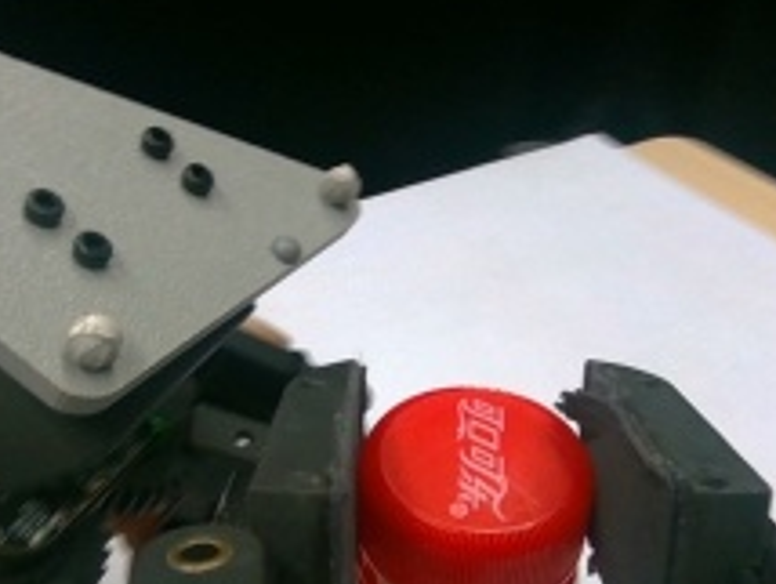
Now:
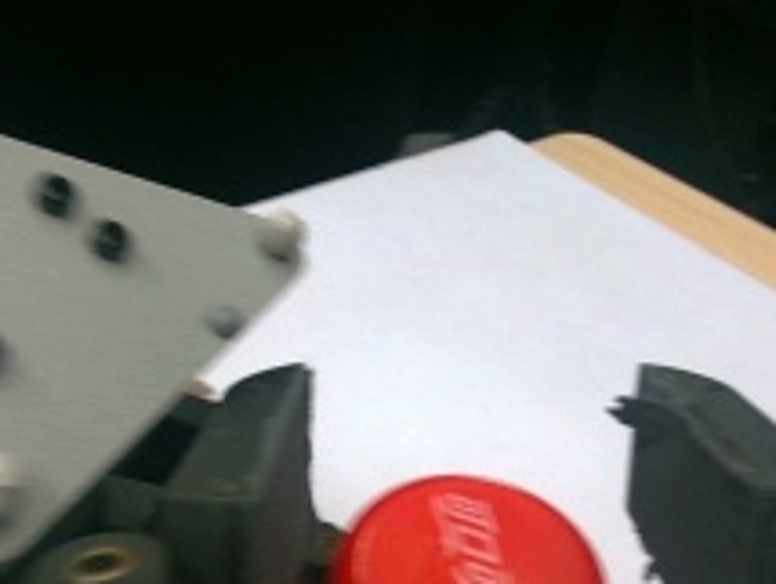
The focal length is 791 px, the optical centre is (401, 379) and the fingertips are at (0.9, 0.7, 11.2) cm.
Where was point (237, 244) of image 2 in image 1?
[302, 192]
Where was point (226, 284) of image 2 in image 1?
[291, 222]
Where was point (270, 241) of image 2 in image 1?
[332, 193]
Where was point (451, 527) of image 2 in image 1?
[467, 421]
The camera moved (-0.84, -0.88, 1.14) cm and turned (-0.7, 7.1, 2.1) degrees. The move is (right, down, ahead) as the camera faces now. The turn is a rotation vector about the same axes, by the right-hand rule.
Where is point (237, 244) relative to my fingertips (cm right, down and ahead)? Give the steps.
Match in image 1: (302, 192)
Lens distortion: small
Corrected for the turn = (302, 192) rotated by (0.7, -7.1, -2.1) degrees = (193, 183)
Parallax in y = 183 - 244 = -61 px
Pixels from centre = 183 - 379 = -196 px
Depth = (focal length · move down - pixels from centre · move ahead) / parallax = (791 · (-0.88) - (-196) · 1.14) / (-61) = (-696.08 - (-223.44)) / (-61) = -472.64 / (-61) = 7.7 cm
Right of the camera = (x - centre x) · depth / focal length = (237 - 401) · 7.7 / 791 = -1.6 cm
Down from the camera = (y - centre y) · depth / focal length = (244 - 379) · 7.7 / 791 = -1.3 cm
From the fingertips = (right, down, depth) - fingertips = (-1.6, -1.3, 7.7) - (0.9, 0.7, 11.2) = (-2.5, -2.0, -3.5) cm
Would closing now pinch that exact spot? no
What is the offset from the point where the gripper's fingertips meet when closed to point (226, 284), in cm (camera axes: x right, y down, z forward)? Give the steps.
Match in image 1: (291, 222)
Lens distortion: small
Corrected for the turn = (291, 222) rotated by (0.7, -7.1, -2.1) degrees = (182, 214)
Parallax in y = 214 - 284 = -70 px
Pixels from centre = 214 - 379 = -165 px
Depth = (focal length · move down - pixels from centre · move ahead) / parallax = (791 · (-0.88) - (-165) · 1.14) / (-70) = (-696.08 - (-188.1)) / (-70) = -507.98 / (-70) = 7.3 cm
Right of the camera = (x - centre x) · depth / focal length = (226 - 401) · 7.3 / 791 = -1.6 cm
Down from the camera = (y - centre y) · depth / focal length = (284 - 379) · 7.3 / 791 = -0.9 cm
From the fingertips = (right, down, depth) - fingertips = (-1.6, -0.9, 7.3) - (0.9, 0.7, 11.2) = (-2.5, -1.6, -3.9) cm
Would closing now pinch that exact spot? no
